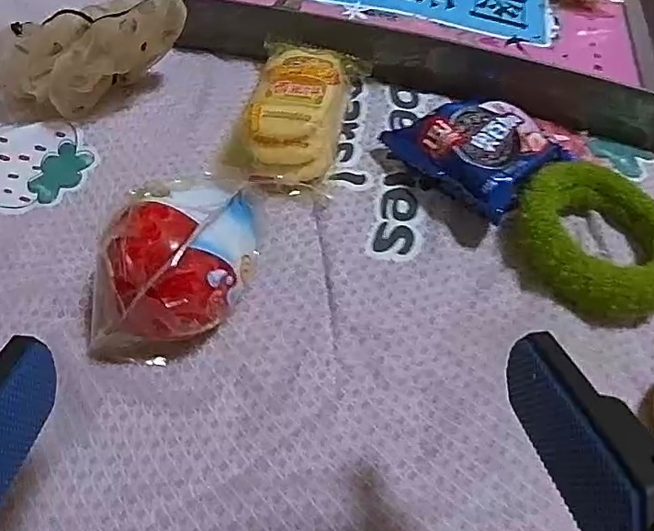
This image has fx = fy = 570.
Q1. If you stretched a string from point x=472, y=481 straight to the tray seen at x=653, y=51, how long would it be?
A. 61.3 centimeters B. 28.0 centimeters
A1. B

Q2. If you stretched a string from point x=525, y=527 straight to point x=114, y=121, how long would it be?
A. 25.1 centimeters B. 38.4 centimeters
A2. A

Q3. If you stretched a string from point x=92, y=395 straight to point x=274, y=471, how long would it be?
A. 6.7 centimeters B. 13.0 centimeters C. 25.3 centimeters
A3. A

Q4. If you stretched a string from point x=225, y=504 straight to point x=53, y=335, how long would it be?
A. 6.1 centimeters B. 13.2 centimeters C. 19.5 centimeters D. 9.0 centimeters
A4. D

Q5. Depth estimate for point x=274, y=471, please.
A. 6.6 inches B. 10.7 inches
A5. A

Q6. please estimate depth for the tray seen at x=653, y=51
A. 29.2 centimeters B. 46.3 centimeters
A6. A

